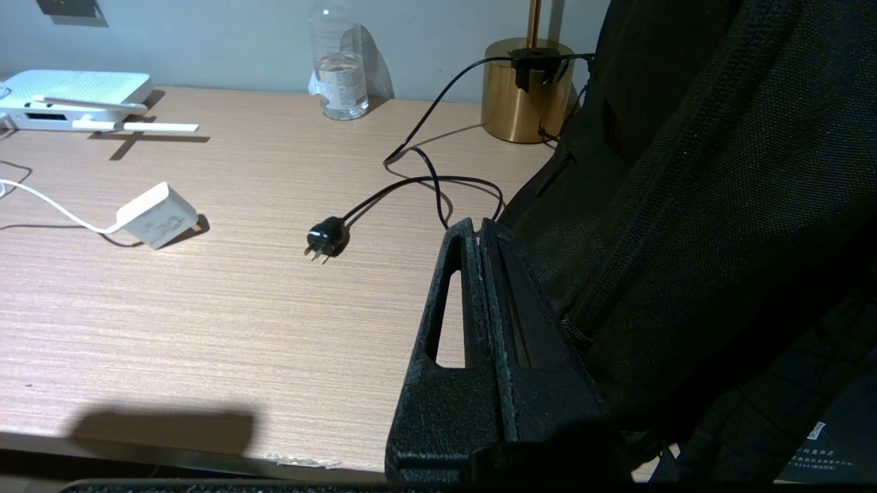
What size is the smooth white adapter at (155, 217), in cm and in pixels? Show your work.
Actual size ≈ 5.8 cm
Opposite edges: (131, 233), (184, 199)
Size in the image = √((184 − 131)² + (233 − 199)²) = 63 px
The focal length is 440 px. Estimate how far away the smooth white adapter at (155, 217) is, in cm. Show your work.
Distance = focal length × actual size / size in the image = 440 × 5.8 / 63 = 40.5 cm
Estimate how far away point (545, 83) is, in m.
0.53
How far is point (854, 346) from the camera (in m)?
0.19
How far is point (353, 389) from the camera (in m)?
0.34
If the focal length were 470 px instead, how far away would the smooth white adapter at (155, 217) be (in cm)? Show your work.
Distance = focal length × actual size / size in the image = 470 × 5.8 / 63 = 43.3 cm
